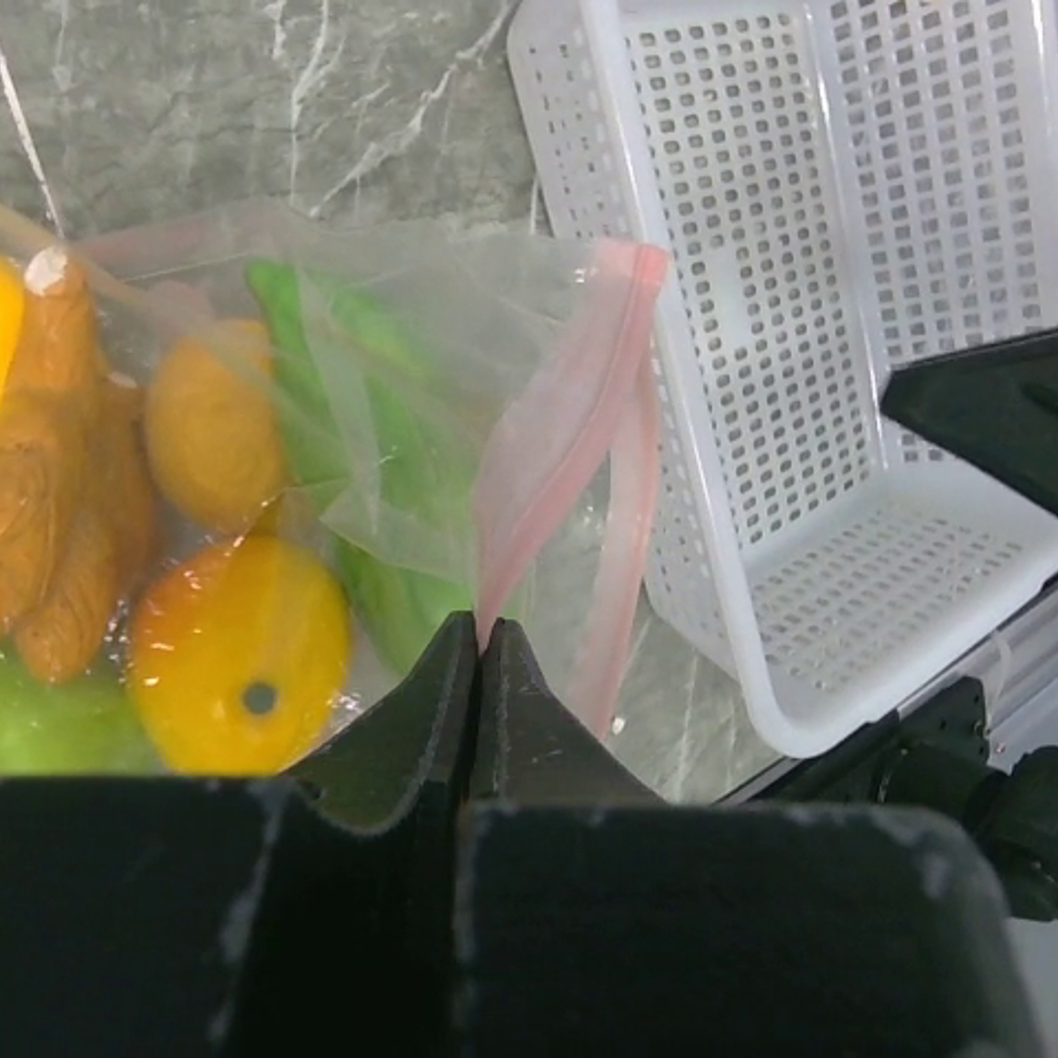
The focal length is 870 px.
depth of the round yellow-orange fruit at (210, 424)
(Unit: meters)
Somewhere near 0.247 m.

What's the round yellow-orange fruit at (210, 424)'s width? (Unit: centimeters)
Approximately 3.6 cm.

